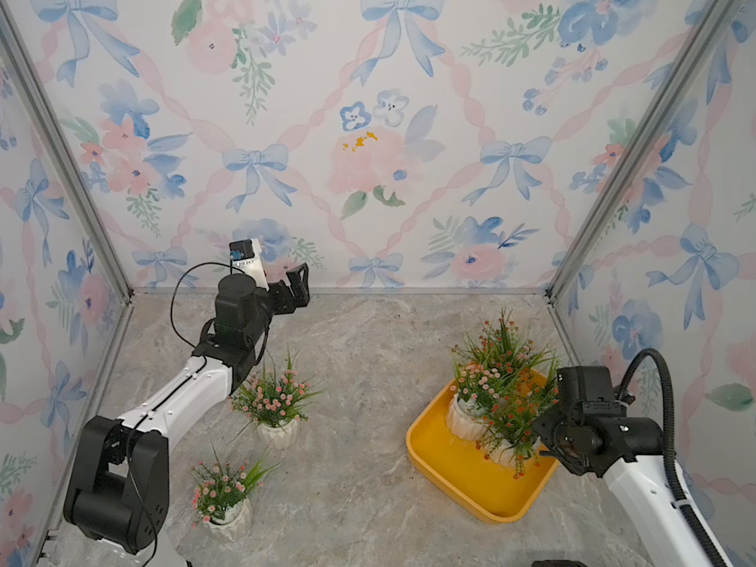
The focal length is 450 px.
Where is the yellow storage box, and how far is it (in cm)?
(474, 479), 82.4 cm
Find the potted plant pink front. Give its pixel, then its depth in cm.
(218, 484), 74.6 cm
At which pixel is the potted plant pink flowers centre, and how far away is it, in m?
(272, 400), 0.841 m
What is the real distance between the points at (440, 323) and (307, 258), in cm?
38.7
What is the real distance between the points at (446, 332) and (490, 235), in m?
0.264
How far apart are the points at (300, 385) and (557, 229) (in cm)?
76.9
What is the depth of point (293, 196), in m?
1.044
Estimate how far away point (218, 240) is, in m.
1.134
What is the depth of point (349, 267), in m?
1.211
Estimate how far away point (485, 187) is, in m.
1.031
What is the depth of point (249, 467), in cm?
78.4
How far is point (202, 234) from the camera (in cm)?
112.3
